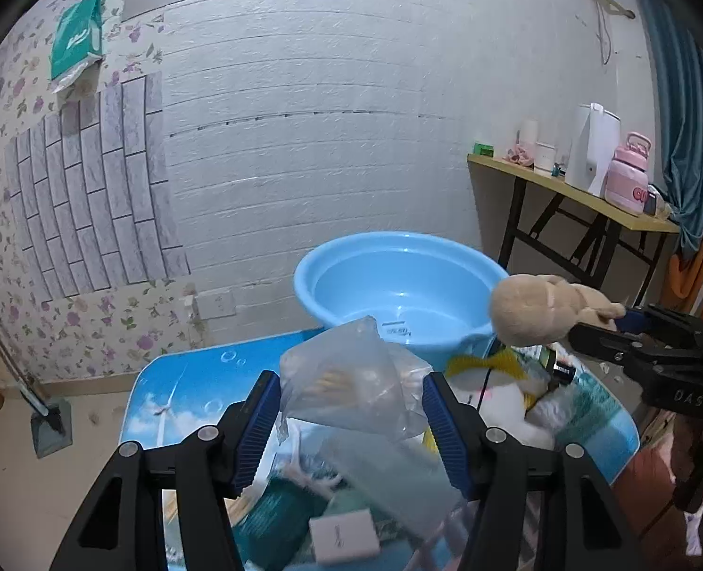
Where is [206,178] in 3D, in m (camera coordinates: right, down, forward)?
(-0.369, -0.279, 0.642)

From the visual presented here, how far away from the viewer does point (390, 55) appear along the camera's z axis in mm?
603

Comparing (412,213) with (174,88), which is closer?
(174,88)

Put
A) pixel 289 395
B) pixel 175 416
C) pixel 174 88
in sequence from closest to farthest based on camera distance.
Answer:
pixel 289 395, pixel 175 416, pixel 174 88

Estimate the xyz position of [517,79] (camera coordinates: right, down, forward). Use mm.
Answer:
(593, -751, 710)

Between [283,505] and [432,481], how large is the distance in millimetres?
117

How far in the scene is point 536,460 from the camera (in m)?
0.058

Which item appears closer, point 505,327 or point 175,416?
point 505,327

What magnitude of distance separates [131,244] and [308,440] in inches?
29.84

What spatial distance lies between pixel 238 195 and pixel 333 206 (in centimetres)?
26.5

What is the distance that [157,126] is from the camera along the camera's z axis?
523 millimetres

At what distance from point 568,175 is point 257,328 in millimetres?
1015

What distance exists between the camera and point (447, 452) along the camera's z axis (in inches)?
2.94

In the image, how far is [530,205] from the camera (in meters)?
0.972

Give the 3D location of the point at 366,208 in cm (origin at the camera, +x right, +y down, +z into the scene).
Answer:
(4.3, -22.5, 82.9)

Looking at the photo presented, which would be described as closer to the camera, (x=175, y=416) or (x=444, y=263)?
(x=175, y=416)

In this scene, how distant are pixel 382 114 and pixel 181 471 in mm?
835

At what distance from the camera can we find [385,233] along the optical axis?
43.1cm

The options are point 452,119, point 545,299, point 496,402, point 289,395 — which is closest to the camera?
point 289,395

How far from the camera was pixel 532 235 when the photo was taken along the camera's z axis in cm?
81.9

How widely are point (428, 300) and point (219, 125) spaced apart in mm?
631

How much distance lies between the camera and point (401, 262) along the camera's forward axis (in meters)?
0.429

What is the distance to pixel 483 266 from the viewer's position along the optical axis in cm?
35.8
